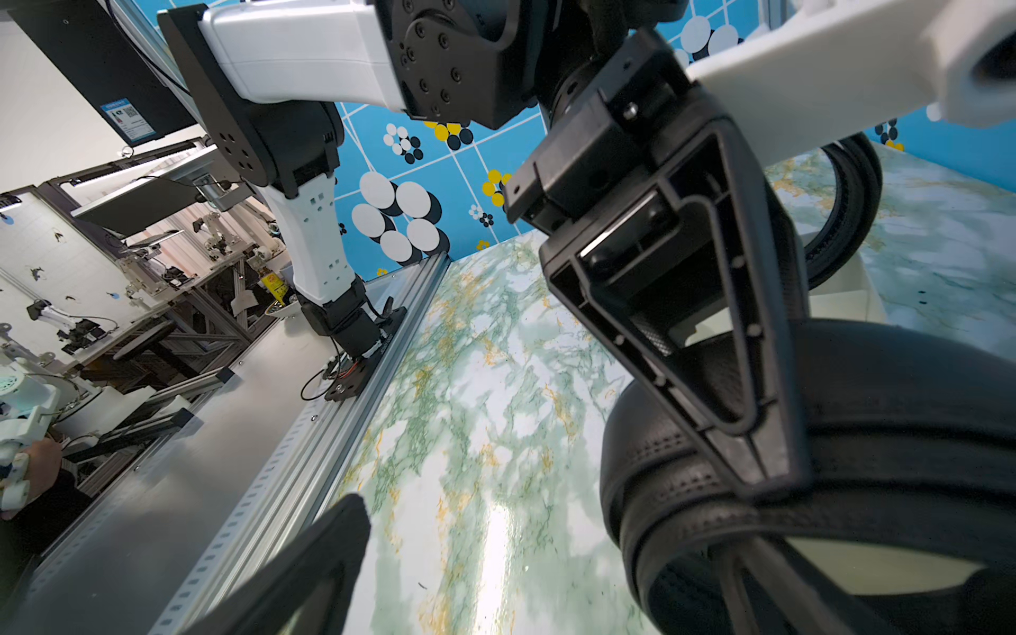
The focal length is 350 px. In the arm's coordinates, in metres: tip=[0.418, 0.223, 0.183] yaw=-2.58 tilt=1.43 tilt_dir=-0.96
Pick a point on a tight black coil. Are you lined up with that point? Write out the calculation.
Tight black coil: pixel (880, 417)
Going straight down, the gripper lands: below the image
Gap right in the image: about 0.080 m
Gap up in the image: about 0.000 m
Image right, in the arm's axes = (cos(yaw), sin(yaw)) = (cos(-2.58), sin(-2.58)) = (-0.846, -0.533)
Image up, in the arm's axes = (-sin(yaw), cos(yaw)) = (0.533, -0.846)
Move = gap right * image right + gap up * image up = 0.080 * (-0.846, -0.533) + 0.000 * (0.533, -0.846) = (-0.068, -0.043) m
Goal = tip + move = (0.418, 0.223) + (-0.068, -0.043) = (0.350, 0.180) m
Distance to move = sqrt((-0.068)^2 + (-0.043)^2) = 0.080 m
Lined up (within 0.02 m)? 0.080 >= 0.02, so no
